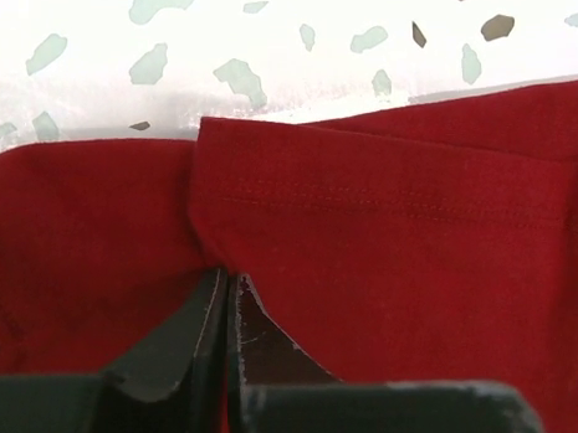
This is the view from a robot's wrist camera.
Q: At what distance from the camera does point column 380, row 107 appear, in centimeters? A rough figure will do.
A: 17 cm.
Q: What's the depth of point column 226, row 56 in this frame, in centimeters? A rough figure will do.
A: 15 cm.
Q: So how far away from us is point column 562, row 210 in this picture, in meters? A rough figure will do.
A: 0.18 m.
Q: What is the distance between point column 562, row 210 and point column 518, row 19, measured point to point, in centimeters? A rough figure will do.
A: 7 cm.
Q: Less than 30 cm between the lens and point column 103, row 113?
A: Yes.
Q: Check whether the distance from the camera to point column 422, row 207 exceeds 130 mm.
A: Yes.
